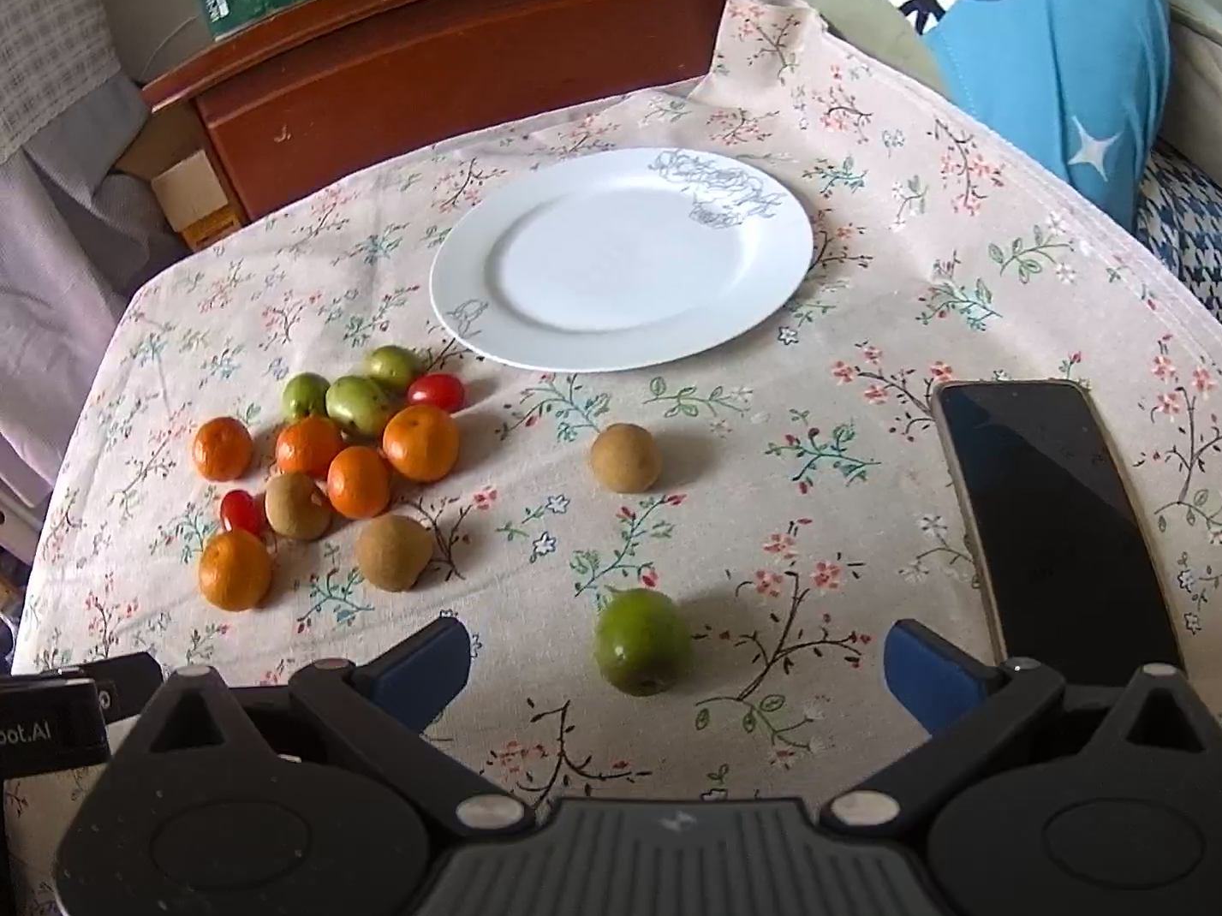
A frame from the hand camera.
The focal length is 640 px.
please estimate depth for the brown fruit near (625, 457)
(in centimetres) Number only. 22.9
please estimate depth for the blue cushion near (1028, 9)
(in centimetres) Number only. 17.9
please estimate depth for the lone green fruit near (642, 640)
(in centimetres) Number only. 18.0
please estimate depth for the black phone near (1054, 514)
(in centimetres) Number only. 21.1
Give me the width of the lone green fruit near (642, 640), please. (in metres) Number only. 0.029
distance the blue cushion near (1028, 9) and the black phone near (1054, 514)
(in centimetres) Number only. 20.8
